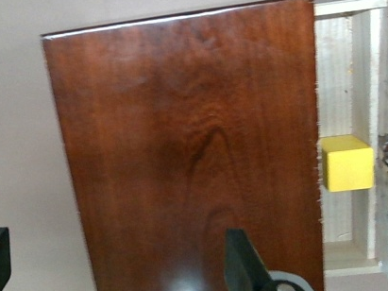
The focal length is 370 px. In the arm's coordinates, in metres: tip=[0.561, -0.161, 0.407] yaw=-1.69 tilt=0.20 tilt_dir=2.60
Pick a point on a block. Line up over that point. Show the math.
Block: pixel (346, 163)
Spot straight below the gripper: (147, 105)
Error right in the picture ~ 0.218 m
Error up in the picture ~ -0.079 m
Picture right, in the arm's axes = (cos(yaw), sin(yaw)) = (cos(-1.69), sin(-1.69)) = (-0.119, -0.993)
Picture up, in the arm's axes = (-sin(yaw), cos(yaw)) = (0.993, -0.119)
Move = error right * picture right + error up * picture up = 0.218 * (-0.119, -0.993) + (-0.079) * (0.993, -0.119) = (-0.104, -0.207) m
Goal = tip + move = (0.561, -0.161) + (-0.104, -0.207) = (0.457, -0.368) m
Distance to move = sqrt((-0.104)**2 + (-0.207)**2) = 0.232 m
Lined up already (within 0.02 m)? 0.232 >= 0.02, so no
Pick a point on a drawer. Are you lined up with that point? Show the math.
Drawer: pixel (354, 56)
Spot straight below the gripper: (147, 105)
Error right in the picture ~ 0.232 m
Error up in the picture ~ 0.034 m
Picture right, in the arm's axes = (cos(yaw), sin(yaw)) = (cos(-1.69), sin(-1.69)) = (-0.119, -0.993)
Picture up, in the arm's axes = (-sin(yaw), cos(yaw)) = (0.993, -0.119)
Move = error right * picture right + error up * picture up = 0.232 * (-0.119, -0.993) + 0.034 * (0.993, -0.119) = (0.006, -0.234) m
Goal = tip + move = (0.561, -0.161) + (0.006, -0.234) = (0.567, -0.395) m
Distance to move = sqrt(0.006**2 + (-0.234)**2) = 0.234 m
Lined up (within 0.02 m)? 0.234 >= 0.02, so no
